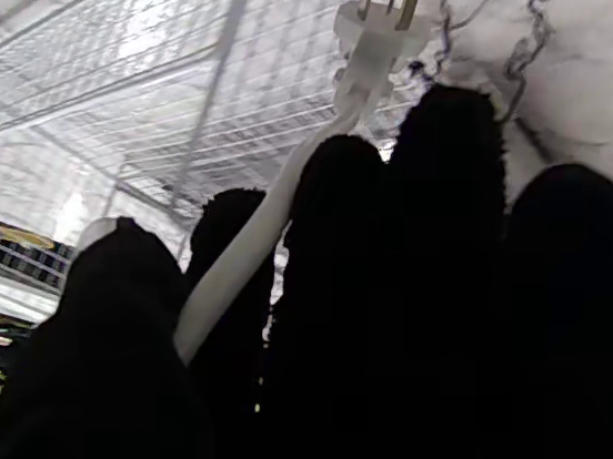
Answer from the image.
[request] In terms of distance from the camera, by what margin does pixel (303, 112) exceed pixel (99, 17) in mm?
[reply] 112 mm
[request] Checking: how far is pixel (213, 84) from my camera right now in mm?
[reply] 205 mm
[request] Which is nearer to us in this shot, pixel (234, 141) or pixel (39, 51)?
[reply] Pixel (39, 51)
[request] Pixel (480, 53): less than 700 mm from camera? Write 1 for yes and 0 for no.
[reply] 1
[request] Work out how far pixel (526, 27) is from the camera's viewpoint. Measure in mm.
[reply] 300 mm
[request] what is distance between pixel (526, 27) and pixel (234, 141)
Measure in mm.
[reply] 243 mm
